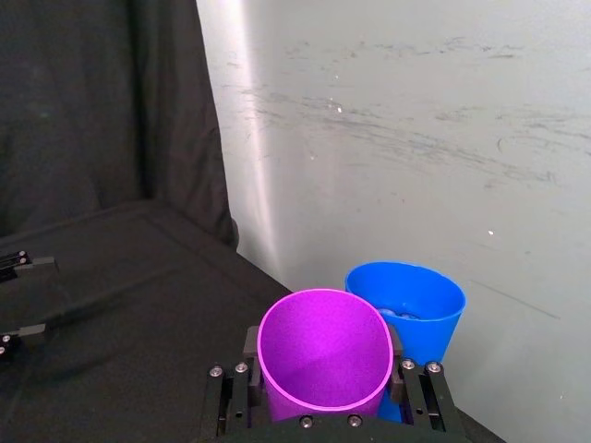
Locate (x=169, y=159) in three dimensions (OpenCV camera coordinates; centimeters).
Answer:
(-29.2, -14.7, 84.6)

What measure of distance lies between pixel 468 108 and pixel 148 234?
561 mm

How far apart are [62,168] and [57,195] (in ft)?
0.182

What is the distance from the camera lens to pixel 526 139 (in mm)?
452

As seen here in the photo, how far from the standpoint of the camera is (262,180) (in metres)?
1.017

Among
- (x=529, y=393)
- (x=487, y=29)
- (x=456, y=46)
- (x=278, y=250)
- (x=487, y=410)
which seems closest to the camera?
(x=487, y=29)

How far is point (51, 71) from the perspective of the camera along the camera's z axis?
2.123 ft

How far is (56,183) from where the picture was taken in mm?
710

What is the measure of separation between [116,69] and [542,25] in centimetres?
70.0

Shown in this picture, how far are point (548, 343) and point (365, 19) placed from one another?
564 millimetres

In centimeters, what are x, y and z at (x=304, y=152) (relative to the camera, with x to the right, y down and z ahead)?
(2.2, -15.7, 82.7)

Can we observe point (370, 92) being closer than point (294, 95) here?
Yes

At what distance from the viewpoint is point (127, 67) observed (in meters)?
0.721

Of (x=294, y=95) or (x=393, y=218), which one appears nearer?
(x=393, y=218)

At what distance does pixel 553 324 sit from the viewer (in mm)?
496

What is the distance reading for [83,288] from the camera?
0.518 m

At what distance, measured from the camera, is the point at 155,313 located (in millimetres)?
465

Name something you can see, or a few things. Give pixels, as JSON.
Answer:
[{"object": "blue cup", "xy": [410, 295]}]
